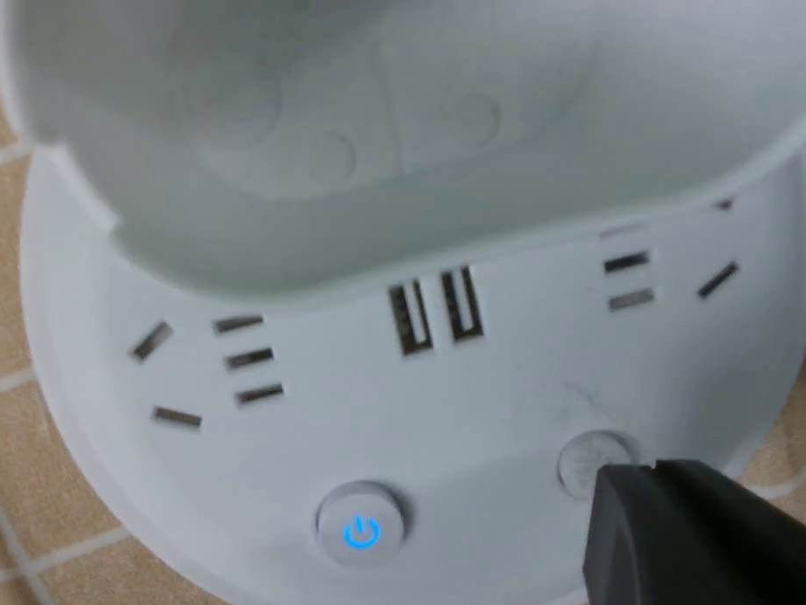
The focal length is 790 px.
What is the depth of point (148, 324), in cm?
13.2
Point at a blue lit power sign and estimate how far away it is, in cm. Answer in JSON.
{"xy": [361, 524], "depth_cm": 14.3}
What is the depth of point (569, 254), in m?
0.13
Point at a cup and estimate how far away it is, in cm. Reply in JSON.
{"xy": [404, 130], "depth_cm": 12.8}
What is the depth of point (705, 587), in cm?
8.4
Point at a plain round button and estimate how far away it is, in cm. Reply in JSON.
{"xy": [582, 459], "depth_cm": 14.3}
